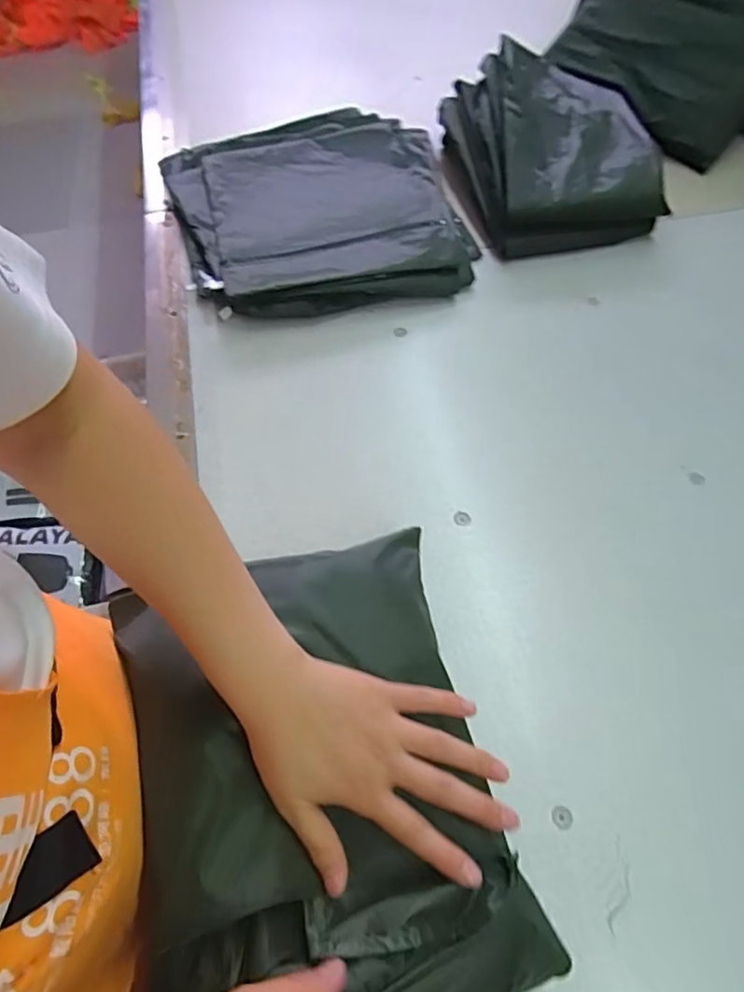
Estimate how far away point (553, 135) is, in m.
0.706
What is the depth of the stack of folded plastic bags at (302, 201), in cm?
73.8
